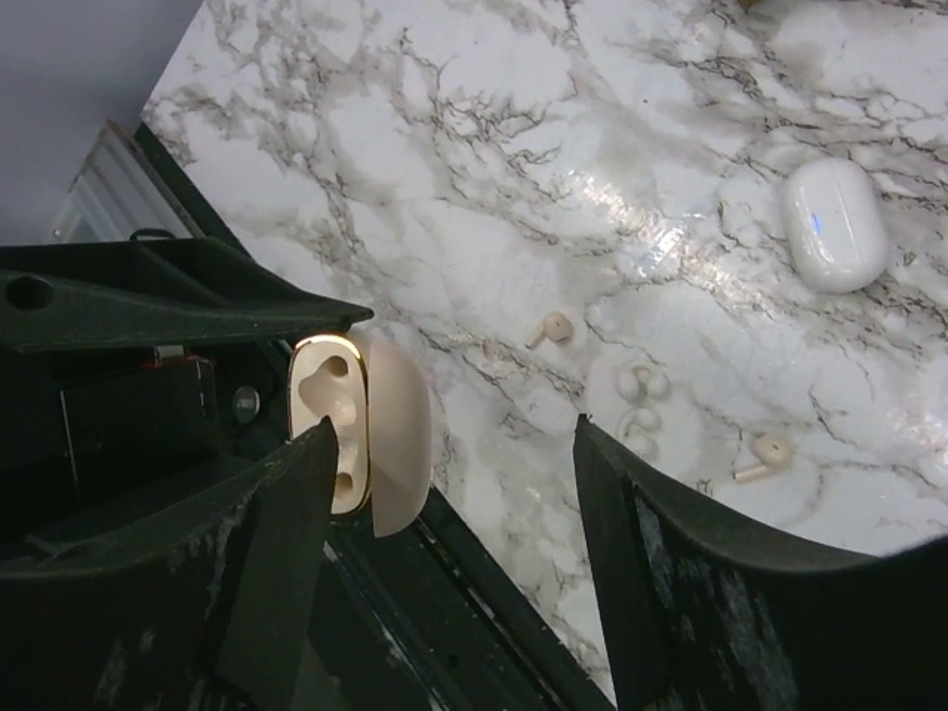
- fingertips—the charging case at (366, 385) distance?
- 2.6 cm.
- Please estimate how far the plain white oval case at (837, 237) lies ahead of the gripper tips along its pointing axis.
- 13.7 cm.
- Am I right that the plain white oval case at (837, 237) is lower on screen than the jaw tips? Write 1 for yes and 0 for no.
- 0.
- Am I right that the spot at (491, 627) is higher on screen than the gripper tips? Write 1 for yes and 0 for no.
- 0.
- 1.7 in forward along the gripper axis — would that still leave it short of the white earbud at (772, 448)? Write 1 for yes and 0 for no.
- 1
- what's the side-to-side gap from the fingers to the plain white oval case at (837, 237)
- 17.7 cm to the right.
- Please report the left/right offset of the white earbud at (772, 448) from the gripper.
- 15.9 cm to the right.
